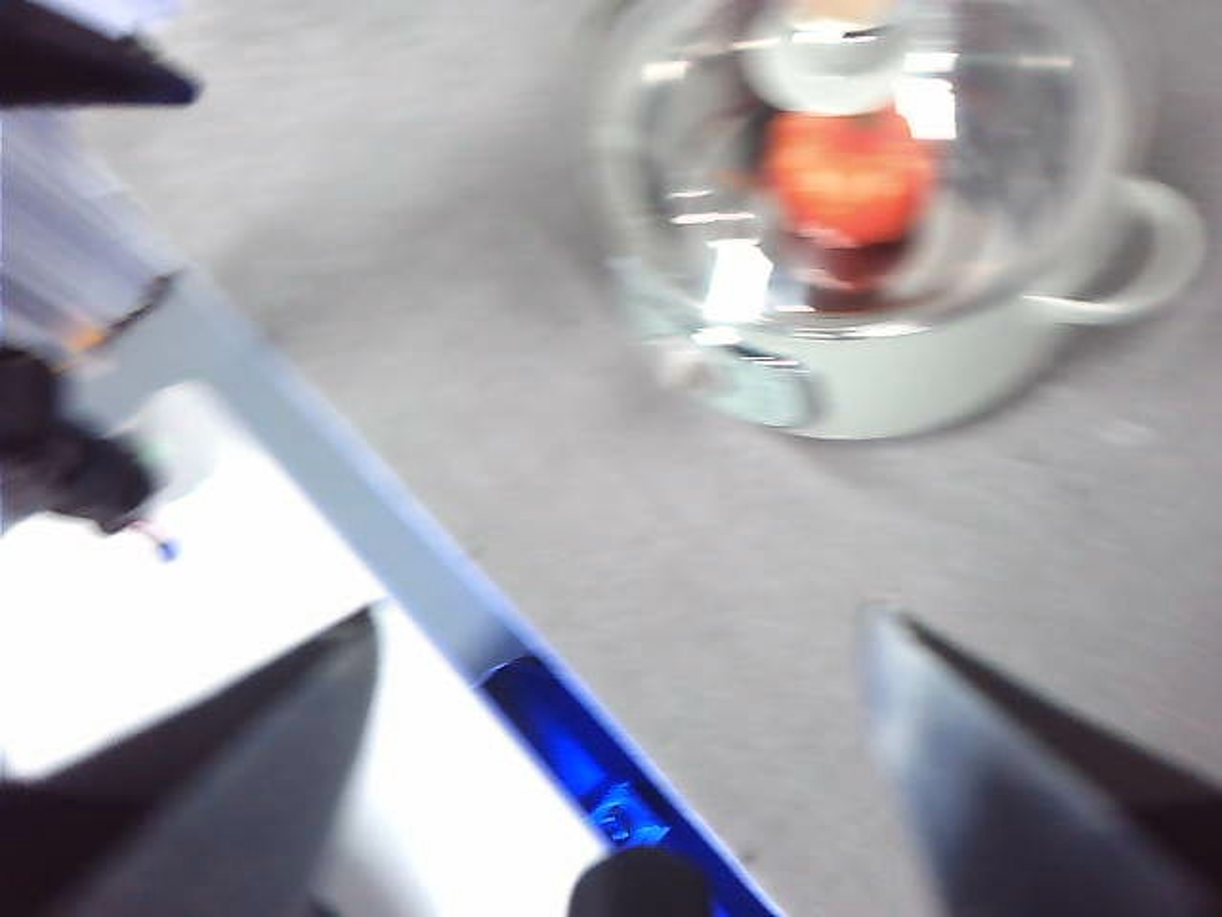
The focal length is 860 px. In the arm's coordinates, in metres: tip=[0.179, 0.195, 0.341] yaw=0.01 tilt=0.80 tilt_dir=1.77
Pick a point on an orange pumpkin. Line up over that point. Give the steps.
Orange pumpkin: pixel (844, 170)
Going straight down, the gripper lands at: (741, 766)
Gap right in the picture ~ 0.067 m
Gap up in the picture ~ 0.260 m
Picture right, in the arm's axes = (cos(yaw), sin(yaw)) = (cos(0.01), sin(0.01)) = (1.000, 0.010)
Picture up, in the arm's axes = (-sin(yaw), cos(yaw)) = (-0.010, 1.000)
Move = gap right * picture right + gap up * picture up = 0.067 * (1.000, 0.010) + 0.260 * (-0.010, 1.000) = (0.064, 0.261) m
Goal = tip + move = (0.179, 0.195) + (0.064, 0.261) = (0.243, 0.456) m
Length of the move = sqrt(0.064**2 + 0.261**2) = 0.269 m
Already lined up (within 0.02 m)? 0.269 >= 0.02, so no
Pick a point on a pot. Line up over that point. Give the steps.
Pot: pixel (917, 365)
Going straight down, the gripper lands at: (741, 766)
Gap right in the picture ~ 0.089 m
Gap up in the picture ~ 0.156 m
Picture right, in the arm's axes = (cos(yaw), sin(yaw)) = (cos(0.01), sin(0.01)) = (1.000, 0.010)
Picture up, in the arm's axes = (-sin(yaw), cos(yaw)) = (-0.010, 1.000)
Move = gap right * picture right + gap up * picture up = 0.089 * (1.000, 0.010) + 0.156 * (-0.010, 1.000) = (0.087, 0.157) m
Goal = tip + move = (0.179, 0.195) + (0.087, 0.157) = (0.266, 0.352) m
Length of the move = sqrt(0.087**2 + 0.157**2) = 0.179 m
Already lined up (within 0.02 m)? 0.179 >= 0.02, so no
